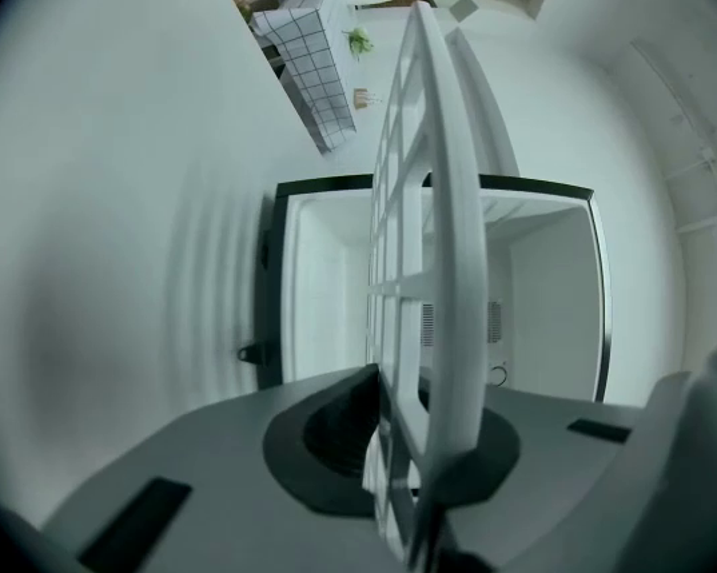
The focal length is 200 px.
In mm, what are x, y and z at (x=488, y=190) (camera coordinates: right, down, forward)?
(155, -115, 196)

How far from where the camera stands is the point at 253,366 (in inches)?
9.85

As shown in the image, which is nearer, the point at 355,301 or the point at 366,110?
the point at 355,301

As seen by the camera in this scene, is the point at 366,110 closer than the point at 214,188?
No

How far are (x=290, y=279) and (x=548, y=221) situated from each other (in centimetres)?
39.3

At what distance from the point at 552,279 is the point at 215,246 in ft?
1.59

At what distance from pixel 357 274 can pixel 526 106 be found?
1.31 meters

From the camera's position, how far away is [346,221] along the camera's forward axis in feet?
0.97

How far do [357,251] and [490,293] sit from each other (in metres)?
0.30

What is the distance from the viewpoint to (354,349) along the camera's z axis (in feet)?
1.40

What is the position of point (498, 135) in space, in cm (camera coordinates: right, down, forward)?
(68.8, -74.9, 69.9)

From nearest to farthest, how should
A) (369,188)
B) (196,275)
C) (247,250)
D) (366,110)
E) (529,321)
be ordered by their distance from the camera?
(196,275), (369,188), (247,250), (529,321), (366,110)

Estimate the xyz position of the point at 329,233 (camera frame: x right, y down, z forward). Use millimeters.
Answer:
(-52, -91, 340)

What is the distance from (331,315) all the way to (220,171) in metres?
0.28

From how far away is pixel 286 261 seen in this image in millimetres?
240

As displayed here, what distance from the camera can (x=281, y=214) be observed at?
9.51 inches

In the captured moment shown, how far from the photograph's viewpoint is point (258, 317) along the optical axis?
26.6 cm

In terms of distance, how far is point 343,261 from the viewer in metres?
0.43

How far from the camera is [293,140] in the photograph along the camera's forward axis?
0.32 m

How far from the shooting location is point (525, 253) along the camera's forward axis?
12.52 inches

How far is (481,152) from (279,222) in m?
1.06

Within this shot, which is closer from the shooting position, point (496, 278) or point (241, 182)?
point (241, 182)

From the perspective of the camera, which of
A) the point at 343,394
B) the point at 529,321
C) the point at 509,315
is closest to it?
the point at 343,394
